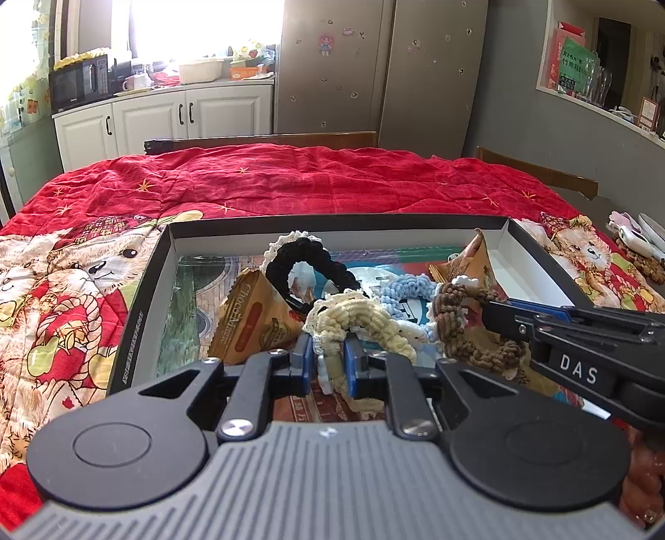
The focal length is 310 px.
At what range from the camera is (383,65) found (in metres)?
1.09

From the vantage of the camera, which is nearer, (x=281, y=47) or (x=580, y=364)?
(x=580, y=364)

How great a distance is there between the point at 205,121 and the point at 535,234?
1580 mm

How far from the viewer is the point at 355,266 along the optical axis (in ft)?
0.80

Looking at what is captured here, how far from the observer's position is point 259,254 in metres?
0.24

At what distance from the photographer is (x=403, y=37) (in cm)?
101.1

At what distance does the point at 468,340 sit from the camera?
0.548 feet

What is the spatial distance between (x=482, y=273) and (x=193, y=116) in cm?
162.9

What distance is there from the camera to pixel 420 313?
0.689ft

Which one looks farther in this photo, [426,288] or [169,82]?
[169,82]

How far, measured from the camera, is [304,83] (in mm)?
1091

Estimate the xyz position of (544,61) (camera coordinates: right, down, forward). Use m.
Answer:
(0.867, -0.818, 0.811)

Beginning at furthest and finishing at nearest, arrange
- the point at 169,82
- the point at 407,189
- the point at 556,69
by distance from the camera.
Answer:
the point at 169,82 → the point at 556,69 → the point at 407,189

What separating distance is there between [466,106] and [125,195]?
1.46m

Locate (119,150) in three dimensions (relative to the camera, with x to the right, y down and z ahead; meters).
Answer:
(-1.182, -0.640, 1.363)

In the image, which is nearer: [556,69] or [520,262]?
[520,262]

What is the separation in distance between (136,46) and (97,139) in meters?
0.73

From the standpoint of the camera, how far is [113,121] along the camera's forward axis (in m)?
1.25

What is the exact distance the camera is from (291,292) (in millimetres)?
203

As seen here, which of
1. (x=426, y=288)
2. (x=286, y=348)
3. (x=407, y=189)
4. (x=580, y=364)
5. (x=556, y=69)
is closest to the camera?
(x=580, y=364)

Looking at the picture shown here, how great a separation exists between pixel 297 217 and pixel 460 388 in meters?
0.19

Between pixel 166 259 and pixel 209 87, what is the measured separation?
1.51 meters

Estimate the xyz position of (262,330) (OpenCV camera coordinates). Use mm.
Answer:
(-35, 35, 156)
